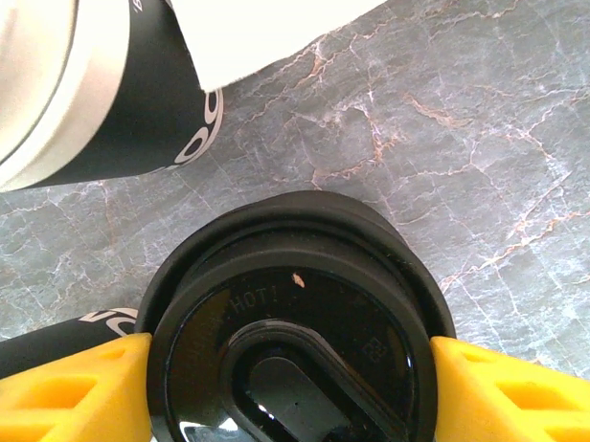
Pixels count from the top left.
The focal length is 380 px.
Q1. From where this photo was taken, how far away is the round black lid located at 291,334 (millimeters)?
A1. 83 mm

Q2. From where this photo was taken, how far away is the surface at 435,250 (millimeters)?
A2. 167 mm

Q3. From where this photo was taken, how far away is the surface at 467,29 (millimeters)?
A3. 157 mm

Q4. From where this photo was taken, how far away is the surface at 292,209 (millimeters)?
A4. 96 mm

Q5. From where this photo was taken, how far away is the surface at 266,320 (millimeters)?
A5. 85 mm

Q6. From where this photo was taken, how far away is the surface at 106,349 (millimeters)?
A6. 82 mm

